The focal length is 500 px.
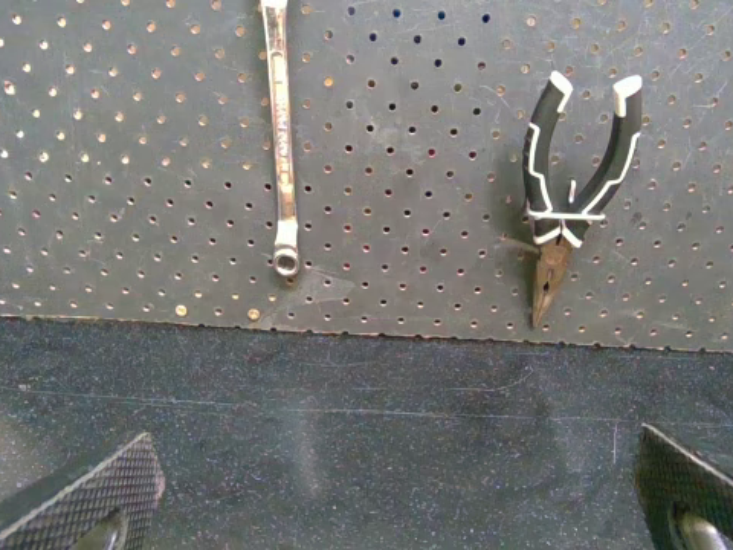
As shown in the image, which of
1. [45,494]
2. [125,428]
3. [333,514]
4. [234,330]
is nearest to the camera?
[45,494]

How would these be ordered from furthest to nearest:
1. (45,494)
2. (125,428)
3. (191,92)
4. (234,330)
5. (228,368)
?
(234,330), (228,368), (191,92), (125,428), (45,494)

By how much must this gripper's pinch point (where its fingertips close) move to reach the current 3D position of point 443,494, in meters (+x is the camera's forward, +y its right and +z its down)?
(0.154, 0.036, 0.076)

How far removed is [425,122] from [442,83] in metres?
0.025

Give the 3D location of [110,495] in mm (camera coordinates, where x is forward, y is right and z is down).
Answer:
(87, -44, 38)

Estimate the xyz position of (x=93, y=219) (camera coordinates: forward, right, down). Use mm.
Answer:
(339, -183, -38)

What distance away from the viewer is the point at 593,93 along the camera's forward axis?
0.958ft

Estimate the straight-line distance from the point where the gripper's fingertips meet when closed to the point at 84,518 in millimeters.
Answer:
52

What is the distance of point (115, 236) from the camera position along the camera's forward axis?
0.342m

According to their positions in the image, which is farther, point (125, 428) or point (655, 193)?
point (655, 193)

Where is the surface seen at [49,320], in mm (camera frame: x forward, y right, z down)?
(368, -231, 33)

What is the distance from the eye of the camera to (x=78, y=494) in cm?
7.9

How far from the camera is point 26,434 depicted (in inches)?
11.00

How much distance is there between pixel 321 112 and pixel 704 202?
0.252 metres

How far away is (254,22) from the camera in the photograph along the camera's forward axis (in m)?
0.289

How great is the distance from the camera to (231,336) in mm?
355

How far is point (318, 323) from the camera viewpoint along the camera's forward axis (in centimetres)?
35.7

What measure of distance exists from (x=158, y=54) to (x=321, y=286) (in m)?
0.175

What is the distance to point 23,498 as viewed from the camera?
0.073m

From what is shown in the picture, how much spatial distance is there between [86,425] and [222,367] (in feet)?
0.268

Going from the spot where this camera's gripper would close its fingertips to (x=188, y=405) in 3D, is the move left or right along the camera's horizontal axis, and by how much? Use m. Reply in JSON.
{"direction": "left", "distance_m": 0.110}

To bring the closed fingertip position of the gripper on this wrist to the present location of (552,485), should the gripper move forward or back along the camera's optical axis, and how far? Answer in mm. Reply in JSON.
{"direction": "forward", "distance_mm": 159}

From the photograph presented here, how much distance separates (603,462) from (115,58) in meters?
0.367

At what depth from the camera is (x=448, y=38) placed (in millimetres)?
286

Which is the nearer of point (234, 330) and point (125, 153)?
point (125, 153)

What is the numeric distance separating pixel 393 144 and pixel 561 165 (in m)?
0.107

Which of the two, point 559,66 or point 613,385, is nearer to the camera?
point 559,66
